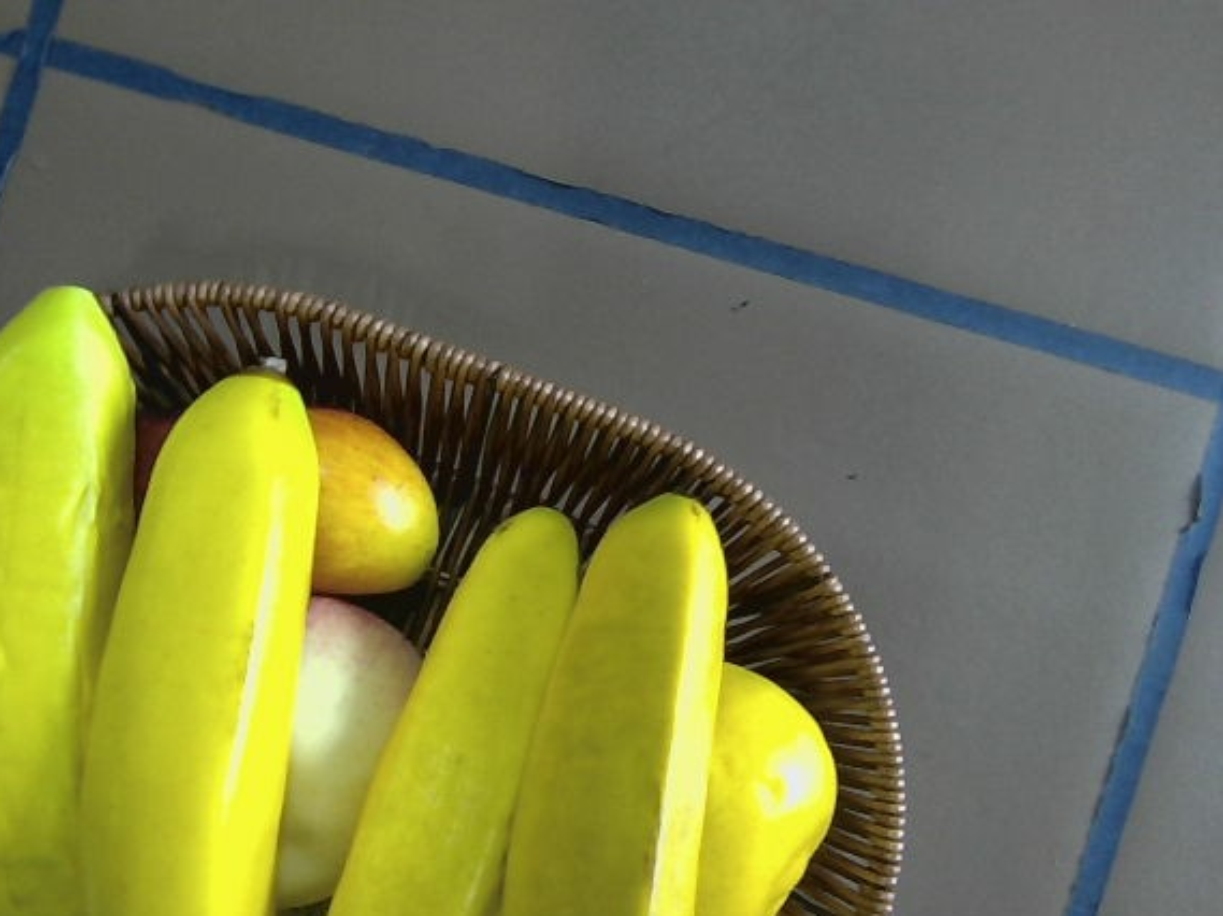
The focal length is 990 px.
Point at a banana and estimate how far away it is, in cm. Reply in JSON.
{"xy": [190, 736], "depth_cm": 20.7}
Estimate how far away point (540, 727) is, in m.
0.234
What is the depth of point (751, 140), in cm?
31.5
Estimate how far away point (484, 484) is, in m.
0.306
